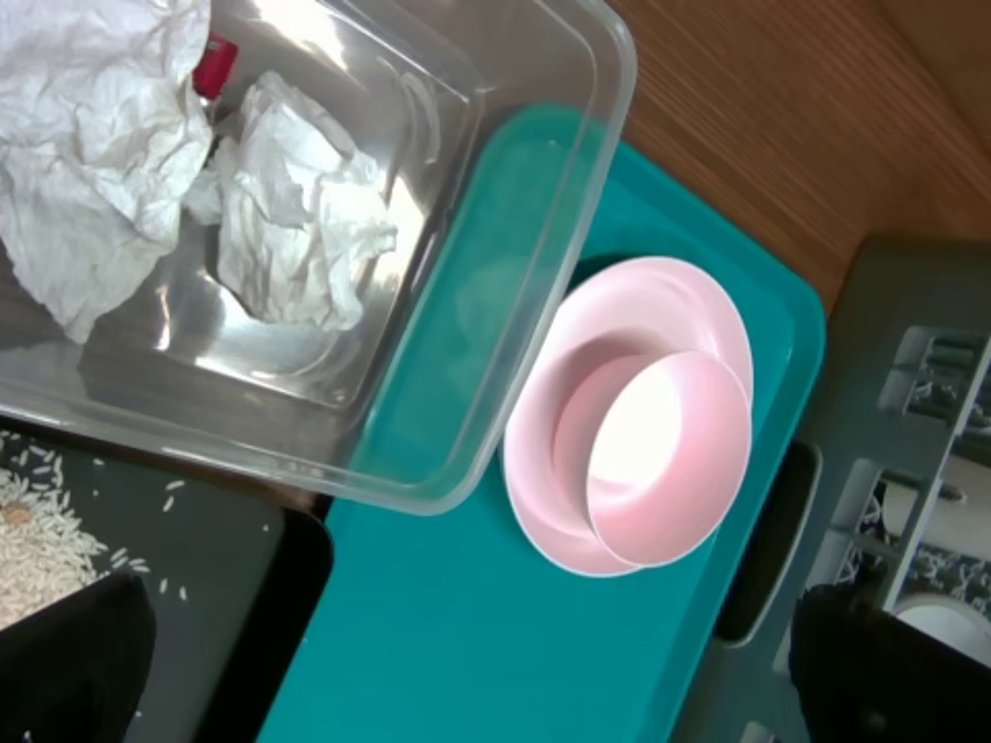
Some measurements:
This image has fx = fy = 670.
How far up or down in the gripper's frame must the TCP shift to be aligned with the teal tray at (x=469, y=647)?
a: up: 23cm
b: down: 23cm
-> b
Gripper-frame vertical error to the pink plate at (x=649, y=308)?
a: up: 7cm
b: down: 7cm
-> b
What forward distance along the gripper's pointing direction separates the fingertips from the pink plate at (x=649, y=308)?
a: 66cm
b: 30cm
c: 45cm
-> b
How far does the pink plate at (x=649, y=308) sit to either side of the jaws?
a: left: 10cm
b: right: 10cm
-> b
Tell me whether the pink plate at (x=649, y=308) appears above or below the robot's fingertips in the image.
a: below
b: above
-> b
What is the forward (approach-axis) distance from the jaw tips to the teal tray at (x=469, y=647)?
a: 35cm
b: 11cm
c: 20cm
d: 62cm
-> c
